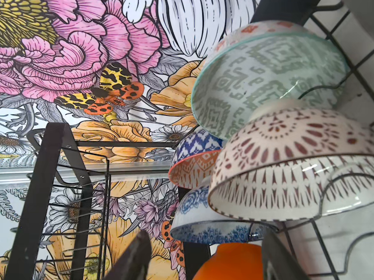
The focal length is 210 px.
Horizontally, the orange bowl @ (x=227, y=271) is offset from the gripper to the right.
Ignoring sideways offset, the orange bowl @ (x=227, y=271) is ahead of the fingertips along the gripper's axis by 5 centimetres.
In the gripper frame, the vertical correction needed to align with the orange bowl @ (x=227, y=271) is 11 centimetres down.
